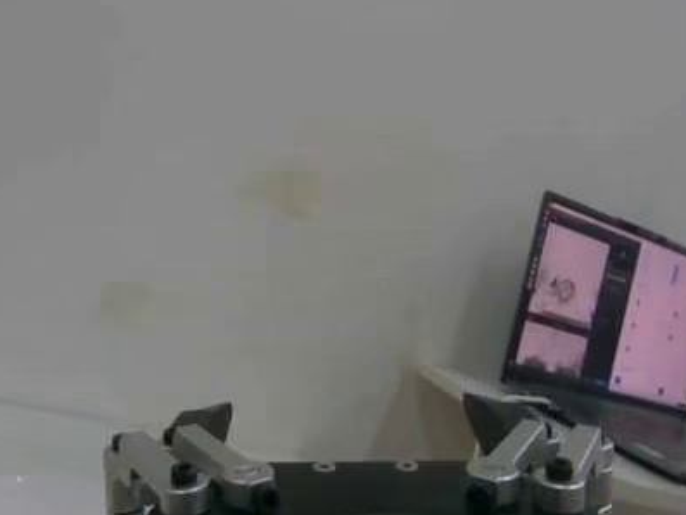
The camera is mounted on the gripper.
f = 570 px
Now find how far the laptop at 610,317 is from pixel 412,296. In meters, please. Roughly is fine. From pixel 412,296 to the laptop at 610,317 it is 0.27 m.
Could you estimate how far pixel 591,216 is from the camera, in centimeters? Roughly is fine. From the viewpoint of this photo, pixel 591,216 is 76 cm away.
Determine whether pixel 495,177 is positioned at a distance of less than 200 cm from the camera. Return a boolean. true
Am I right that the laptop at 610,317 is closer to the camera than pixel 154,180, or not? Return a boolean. false
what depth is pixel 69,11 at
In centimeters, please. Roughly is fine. In camera coordinates, pixel 69,11 has a depth of 62 cm.
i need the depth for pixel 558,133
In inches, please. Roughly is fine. The camera sees pixel 558,133 at a depth of 32 in.
